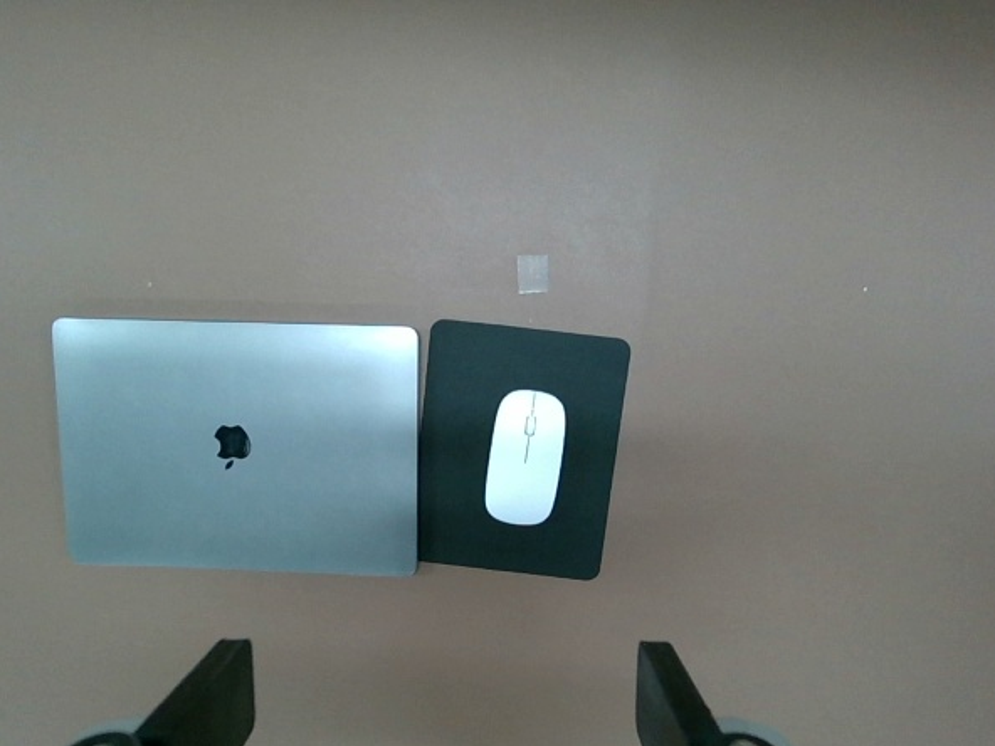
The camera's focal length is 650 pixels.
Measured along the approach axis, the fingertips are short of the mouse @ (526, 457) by 38 cm.
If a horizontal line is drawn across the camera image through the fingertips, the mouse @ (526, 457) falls above it.
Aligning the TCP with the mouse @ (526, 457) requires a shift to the right.
